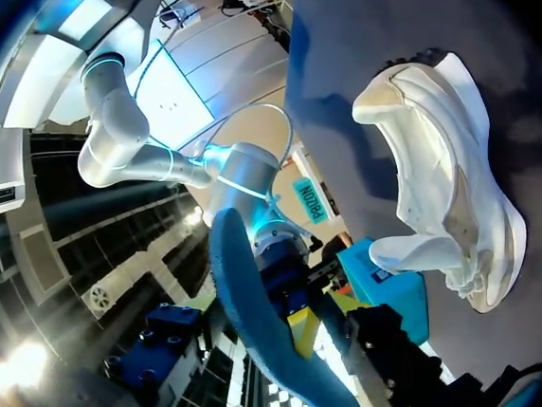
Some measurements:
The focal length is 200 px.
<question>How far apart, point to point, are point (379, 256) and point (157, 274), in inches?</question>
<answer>213.3 in</answer>
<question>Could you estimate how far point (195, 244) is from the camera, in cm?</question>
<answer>629.0 cm</answer>
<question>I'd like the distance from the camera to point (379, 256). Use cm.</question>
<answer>13.9 cm</answer>
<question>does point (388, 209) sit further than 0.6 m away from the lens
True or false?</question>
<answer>False</answer>
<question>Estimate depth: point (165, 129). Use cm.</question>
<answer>164.0 cm</answer>
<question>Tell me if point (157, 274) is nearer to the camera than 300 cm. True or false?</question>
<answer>False</answer>
